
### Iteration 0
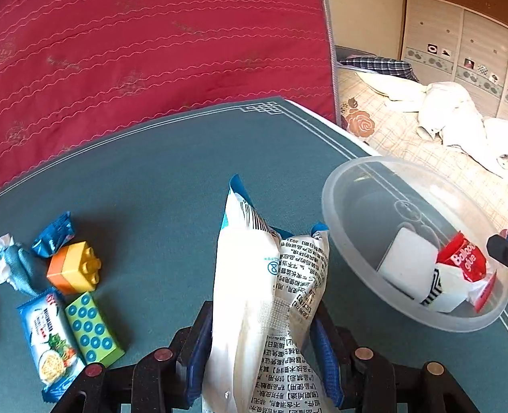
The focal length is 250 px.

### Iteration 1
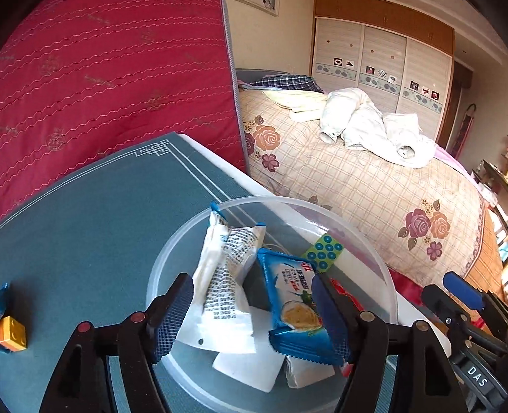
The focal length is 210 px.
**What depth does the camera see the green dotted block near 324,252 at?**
8.0 inches

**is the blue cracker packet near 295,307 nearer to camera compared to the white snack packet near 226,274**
yes

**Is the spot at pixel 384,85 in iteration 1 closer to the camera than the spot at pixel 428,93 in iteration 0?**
no

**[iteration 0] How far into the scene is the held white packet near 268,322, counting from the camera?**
3.1 inches

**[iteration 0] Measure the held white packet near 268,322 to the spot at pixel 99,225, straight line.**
9.3 inches

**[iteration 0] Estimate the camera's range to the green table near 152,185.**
11.3 inches

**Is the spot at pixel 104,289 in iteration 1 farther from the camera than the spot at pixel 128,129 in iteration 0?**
no

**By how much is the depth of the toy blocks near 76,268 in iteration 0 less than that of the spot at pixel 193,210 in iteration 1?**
4.2 inches

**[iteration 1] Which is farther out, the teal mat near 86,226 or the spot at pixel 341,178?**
the spot at pixel 341,178

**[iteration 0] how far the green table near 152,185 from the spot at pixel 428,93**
42.4 inches

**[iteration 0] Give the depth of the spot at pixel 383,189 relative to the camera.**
10.9 inches

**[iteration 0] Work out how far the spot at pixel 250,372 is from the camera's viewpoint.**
2.8 inches

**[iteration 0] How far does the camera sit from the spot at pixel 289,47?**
24.6 inches

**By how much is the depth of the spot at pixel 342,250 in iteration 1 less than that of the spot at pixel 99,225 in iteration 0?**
1.3 inches

